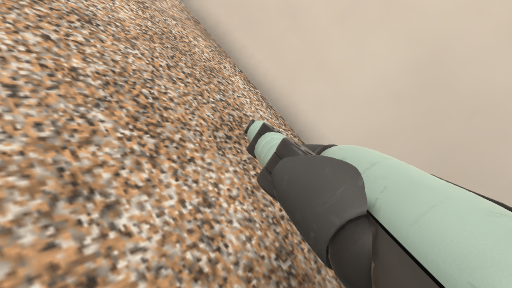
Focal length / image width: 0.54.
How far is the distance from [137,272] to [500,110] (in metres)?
0.457

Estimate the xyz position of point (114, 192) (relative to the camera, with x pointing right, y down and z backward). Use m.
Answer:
(-0.105, 0.036, -0.210)

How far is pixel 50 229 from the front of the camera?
0.548 ft

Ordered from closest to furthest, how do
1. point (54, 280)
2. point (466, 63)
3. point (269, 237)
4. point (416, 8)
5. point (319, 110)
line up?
point (54, 280), point (269, 237), point (466, 63), point (416, 8), point (319, 110)

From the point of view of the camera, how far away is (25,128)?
7.92 inches

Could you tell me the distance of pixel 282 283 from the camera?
25.1 cm

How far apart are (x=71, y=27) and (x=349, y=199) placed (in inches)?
14.41

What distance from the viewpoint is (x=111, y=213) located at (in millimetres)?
197

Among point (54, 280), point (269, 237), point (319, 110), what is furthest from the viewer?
point (319, 110)

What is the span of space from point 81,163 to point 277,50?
1.365ft

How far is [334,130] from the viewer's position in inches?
19.36

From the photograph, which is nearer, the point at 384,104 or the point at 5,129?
the point at 5,129

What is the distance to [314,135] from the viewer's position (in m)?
0.512

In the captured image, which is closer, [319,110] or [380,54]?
[380,54]

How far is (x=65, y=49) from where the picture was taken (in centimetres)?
28.7

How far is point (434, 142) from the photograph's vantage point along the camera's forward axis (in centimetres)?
41.4

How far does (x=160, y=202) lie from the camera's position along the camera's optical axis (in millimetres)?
230

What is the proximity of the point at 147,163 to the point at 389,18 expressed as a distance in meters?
0.407

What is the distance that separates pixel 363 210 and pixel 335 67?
17.56 inches

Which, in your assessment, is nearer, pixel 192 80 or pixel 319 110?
pixel 192 80

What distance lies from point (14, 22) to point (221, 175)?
24.5 centimetres

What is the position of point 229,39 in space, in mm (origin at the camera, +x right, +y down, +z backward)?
(-56, -219, -596)

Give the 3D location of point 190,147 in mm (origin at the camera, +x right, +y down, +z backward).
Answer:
(-70, 4, -303)
